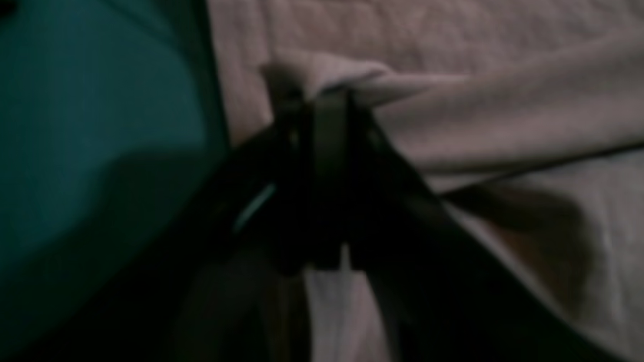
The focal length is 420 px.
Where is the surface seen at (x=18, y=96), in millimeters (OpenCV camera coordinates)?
(-102, -28, 138)

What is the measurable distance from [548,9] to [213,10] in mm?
120

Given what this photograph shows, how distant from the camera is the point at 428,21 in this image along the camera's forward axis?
14.5cm

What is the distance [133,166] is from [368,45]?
0.292 ft

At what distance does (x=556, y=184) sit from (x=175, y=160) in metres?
0.123

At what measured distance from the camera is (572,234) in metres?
0.130

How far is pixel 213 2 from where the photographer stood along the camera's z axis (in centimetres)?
14.2

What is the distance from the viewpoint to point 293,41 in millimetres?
142

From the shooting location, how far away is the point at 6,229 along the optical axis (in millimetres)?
134

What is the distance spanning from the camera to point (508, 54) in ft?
0.475

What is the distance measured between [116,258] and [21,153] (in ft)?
0.157

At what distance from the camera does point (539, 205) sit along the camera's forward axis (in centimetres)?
13.2

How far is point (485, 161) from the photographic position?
130 mm

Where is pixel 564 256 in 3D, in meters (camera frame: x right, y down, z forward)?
(0.076, 0.023, 0.131)

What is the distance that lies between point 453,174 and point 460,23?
5.6 centimetres

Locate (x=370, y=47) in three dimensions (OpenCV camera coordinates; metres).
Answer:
(0.017, -0.047, 0.143)

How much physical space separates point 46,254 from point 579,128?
17.4cm

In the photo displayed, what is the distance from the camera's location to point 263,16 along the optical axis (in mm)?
142
